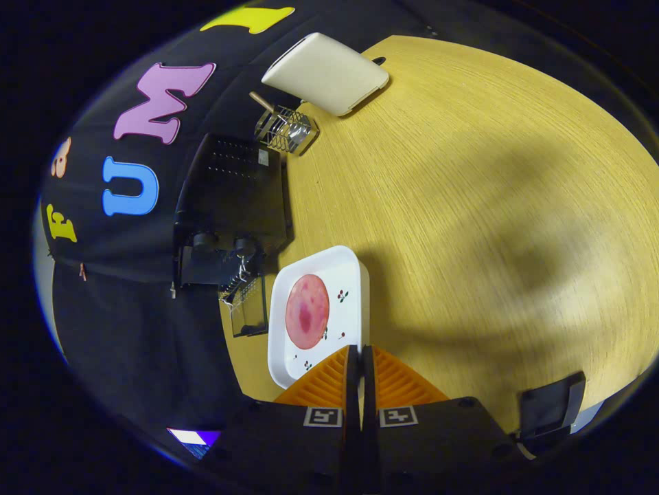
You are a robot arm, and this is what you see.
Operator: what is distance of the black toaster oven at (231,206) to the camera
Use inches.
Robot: 12.5in
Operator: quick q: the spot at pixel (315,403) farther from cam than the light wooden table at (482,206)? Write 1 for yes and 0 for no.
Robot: 0
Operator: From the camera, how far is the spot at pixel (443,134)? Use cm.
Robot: 19.6cm
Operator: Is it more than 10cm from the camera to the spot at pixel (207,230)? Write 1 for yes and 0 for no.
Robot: 1
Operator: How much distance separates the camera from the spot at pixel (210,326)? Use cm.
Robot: 107.9cm
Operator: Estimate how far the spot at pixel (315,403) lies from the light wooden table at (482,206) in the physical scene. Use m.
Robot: 0.206m
